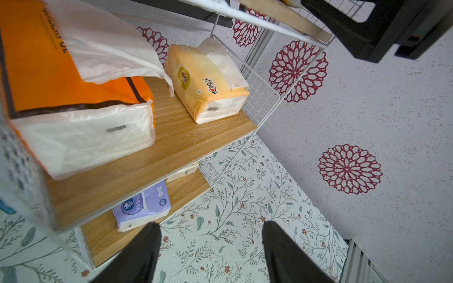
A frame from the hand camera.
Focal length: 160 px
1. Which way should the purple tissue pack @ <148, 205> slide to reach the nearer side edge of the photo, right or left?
Left.
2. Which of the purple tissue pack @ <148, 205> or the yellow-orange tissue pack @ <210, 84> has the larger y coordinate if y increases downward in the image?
The purple tissue pack.
